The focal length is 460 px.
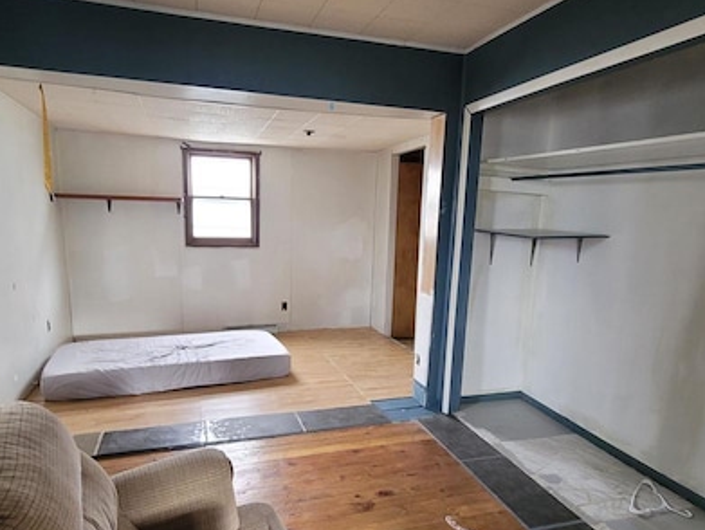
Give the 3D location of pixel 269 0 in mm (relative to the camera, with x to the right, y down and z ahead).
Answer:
(-421, -1311, 2467)

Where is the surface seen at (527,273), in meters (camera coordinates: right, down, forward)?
(1.36, 0.08, 3.63)

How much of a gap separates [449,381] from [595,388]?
0.96 m

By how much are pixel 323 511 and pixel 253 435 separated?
3.01 ft

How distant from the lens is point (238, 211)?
5.63 meters

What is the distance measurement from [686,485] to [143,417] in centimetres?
337

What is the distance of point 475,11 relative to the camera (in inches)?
100

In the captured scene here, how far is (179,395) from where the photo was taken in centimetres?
360

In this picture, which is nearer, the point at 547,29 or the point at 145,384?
the point at 547,29

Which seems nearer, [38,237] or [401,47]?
[401,47]

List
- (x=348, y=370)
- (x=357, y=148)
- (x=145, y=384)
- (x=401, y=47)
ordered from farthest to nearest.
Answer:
(x=357, y=148), (x=348, y=370), (x=145, y=384), (x=401, y=47)

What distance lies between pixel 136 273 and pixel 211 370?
6.75 feet

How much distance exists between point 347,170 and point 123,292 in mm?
3006

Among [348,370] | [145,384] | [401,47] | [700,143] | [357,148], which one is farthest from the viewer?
[357,148]

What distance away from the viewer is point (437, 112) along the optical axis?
319cm

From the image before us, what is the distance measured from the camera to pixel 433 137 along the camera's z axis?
3350 millimetres

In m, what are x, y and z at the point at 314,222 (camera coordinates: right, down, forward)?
(-0.48, -0.50, 5.86)

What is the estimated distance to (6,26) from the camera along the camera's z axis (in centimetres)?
240

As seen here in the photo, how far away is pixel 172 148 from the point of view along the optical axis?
5.27 metres

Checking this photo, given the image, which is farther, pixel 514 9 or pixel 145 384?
pixel 145 384

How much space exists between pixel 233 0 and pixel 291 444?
97.5 inches

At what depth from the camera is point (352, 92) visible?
2.96 m

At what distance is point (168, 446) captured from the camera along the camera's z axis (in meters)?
2.75
